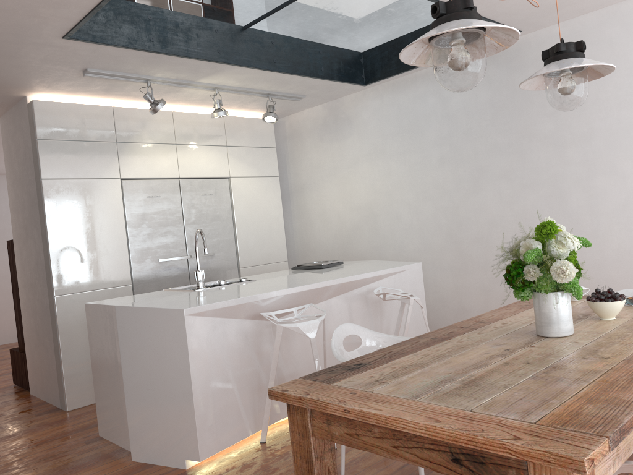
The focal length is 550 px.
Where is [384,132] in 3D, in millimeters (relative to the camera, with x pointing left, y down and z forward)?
(-640, -982, 5138)

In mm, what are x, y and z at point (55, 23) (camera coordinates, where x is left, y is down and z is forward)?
(1450, -1190, 3044)

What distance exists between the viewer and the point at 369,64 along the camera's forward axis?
5021 millimetres

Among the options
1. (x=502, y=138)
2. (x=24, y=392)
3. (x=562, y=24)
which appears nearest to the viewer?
(x=562, y=24)

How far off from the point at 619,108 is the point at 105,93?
12.7ft

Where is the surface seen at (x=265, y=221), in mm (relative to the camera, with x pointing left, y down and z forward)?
(534, -171, 5739)

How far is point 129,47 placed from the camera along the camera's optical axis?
352cm

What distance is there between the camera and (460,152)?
458cm

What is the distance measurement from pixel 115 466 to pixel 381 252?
9.96ft

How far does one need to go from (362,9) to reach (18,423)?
158 inches

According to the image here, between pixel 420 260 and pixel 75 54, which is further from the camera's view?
pixel 420 260

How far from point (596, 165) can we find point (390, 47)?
2022 millimetres

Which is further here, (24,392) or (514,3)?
(24,392)

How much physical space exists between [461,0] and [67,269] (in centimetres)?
373

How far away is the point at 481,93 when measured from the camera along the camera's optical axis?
4.40m

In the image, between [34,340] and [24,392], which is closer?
[34,340]

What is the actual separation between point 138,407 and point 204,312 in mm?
693

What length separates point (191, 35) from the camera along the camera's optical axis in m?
3.84

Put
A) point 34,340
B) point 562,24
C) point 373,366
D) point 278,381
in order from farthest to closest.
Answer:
point 34,340 → point 562,24 → point 278,381 → point 373,366

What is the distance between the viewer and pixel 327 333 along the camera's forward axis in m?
3.71

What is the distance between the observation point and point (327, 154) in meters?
5.71

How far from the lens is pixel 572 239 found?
195 centimetres

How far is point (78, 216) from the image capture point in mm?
4434
